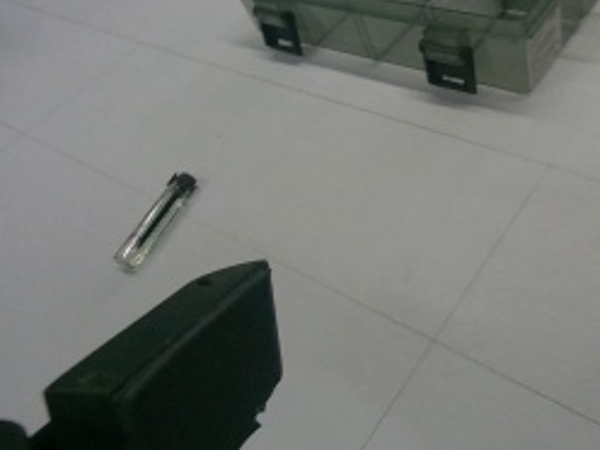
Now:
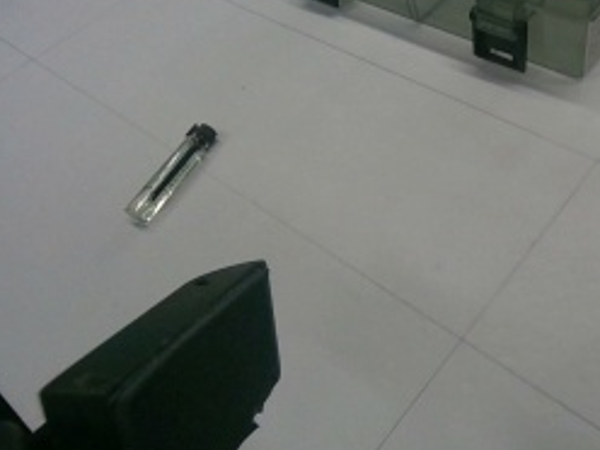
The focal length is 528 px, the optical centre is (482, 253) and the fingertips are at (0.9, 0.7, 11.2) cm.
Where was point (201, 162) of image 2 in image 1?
[183, 208]
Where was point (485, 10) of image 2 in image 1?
[432, 41]
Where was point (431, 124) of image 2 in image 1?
[394, 150]
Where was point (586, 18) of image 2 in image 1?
[523, 37]
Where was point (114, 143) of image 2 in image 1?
[101, 200]
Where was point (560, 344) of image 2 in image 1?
[527, 335]
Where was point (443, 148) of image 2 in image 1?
[407, 170]
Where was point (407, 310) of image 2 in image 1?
[381, 319]
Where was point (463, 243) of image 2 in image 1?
[429, 252]
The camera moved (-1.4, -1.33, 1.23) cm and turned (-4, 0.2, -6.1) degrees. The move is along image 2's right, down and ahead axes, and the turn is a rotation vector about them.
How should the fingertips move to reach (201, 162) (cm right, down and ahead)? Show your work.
In image 1: (183, 208)
Lens distortion: small
With the camera's turn undone = (183, 208) rotated by (4, -0.2, 6.1) degrees = (186, 138)
Disparity in y = 138 - 162 = -24 px
Pixels from centre = 138 - 253 = -115 px
Depth = (focal length * move down - pixels from centre * move ahead) / disparity = (528 * (-1.33) - (-115) * 1.23) / (-24) = (-702.24 - (-141.45)) / (-24) = -560.79 / (-24) = 23.4 cm
Right of the camera ≈ -12.6 cm
Down from the camera ≈ -4.0 cm
Offset = (right, down, depth) - fingertips = (-12.6, -4.0, 23.4) - (0.9, 0.7, 11.2) = (-13.5, -4.7, 12.2) cm
Would closing now pinch that exact spot? no
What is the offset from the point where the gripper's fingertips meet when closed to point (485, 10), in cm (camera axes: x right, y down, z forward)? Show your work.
In image 1: (432, 41)
Lens distortion: small
With the camera's turn undone = (432, 41) rotated by (4, -0.2, 6.1) degrees = (454, -8)
Disparity in x = 454 - 485 = -31 px
Pixels from centre = 454 - 482 = -28 px
Depth = (focal length * move right - pixels from centre * move ahead) / disparity = (528 * (-1.4) - (-28) * 1.23) / (-31) = (-739.2 - (-34.44)) / (-31) = -704.76 / (-31) = 22.7 cm
Right of the camera = (x - centre x) * depth / focal length = (485 - 482) * 22.7 / 528 = 0.1 cm
Down from the camera = (y - centre y) * depth / focal length = (10 - 253) * 22.7 / 528 = -10.4 cm
Offset = (right, down, depth) - fingertips = (0.1, -10.4, 22.7) - (0.9, 0.7, 11.2) = (-0.8, -11.1, 11.5) cm
Would closing now pinch that exact spot? no
